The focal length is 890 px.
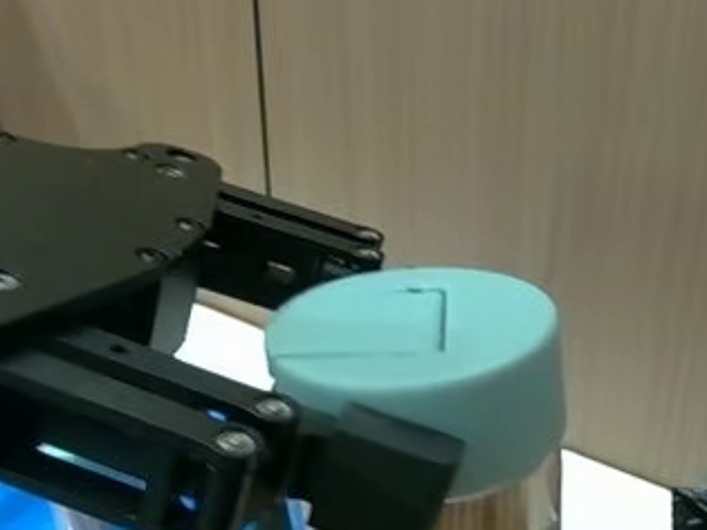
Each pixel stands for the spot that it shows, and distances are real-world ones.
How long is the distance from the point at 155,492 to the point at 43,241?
1.94 inches

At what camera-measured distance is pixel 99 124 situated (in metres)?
0.782

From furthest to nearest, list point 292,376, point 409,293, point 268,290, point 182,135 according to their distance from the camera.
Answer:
1. point 182,135
2. point 268,290
3. point 409,293
4. point 292,376

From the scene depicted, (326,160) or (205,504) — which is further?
(326,160)

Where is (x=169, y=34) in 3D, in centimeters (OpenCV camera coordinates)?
(-13.8, -17.3, 69.0)

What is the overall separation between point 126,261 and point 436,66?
42.3 cm

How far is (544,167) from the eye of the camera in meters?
0.526

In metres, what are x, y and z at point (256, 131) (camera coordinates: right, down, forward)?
(-0.070, -0.098, 0.667)

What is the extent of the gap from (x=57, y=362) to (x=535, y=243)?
442 millimetres

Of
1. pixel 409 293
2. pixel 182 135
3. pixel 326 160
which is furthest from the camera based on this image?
pixel 182 135

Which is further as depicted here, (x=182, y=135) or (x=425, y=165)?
(x=182, y=135)

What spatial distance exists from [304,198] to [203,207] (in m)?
0.487

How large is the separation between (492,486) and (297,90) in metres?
0.523

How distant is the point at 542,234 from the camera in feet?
1.780

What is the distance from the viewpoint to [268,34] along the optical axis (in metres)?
0.628

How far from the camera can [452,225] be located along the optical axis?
58.5 cm

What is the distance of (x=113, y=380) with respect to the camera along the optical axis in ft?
0.447

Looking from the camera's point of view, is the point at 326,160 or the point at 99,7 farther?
the point at 99,7

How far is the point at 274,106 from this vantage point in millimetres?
648

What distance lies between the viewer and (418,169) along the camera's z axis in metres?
0.586

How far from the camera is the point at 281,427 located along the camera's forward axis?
0.139 m

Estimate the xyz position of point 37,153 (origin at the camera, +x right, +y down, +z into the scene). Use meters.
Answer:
(-0.061, -0.021, 0.178)
